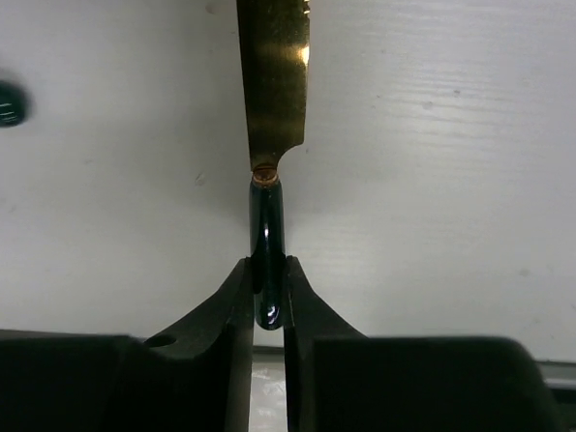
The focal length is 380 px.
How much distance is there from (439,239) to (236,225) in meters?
0.089

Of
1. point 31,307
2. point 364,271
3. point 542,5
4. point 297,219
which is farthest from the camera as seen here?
point 31,307

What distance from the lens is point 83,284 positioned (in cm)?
19.6

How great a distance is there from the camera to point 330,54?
0.387 feet

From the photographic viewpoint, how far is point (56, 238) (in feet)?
0.570

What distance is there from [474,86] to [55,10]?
0.430 feet

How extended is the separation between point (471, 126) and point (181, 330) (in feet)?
0.378

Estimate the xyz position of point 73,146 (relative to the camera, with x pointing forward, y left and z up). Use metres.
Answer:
(0.141, 0.080, 0.026)

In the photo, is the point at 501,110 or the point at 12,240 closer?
the point at 501,110

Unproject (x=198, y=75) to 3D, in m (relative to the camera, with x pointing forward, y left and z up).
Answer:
(0.123, 0.029, 0.045)

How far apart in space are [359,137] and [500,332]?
0.505 feet

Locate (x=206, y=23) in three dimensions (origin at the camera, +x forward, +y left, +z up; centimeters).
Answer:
(11.3, 2.4, 5.7)

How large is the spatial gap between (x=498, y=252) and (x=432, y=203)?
0.152ft

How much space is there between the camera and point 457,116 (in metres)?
0.130

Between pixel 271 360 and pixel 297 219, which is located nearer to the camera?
pixel 297 219

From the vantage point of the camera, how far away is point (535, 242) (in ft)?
0.552

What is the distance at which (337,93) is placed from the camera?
12.6 centimetres

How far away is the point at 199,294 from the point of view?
0.198 meters

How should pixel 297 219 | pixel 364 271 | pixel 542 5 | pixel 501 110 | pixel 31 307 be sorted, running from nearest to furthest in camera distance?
pixel 542 5 → pixel 501 110 → pixel 297 219 → pixel 364 271 → pixel 31 307

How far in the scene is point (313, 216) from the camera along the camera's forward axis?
6.35 inches

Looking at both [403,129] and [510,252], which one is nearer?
[403,129]

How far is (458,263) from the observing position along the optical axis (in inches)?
7.02

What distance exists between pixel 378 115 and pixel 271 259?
2.44 inches
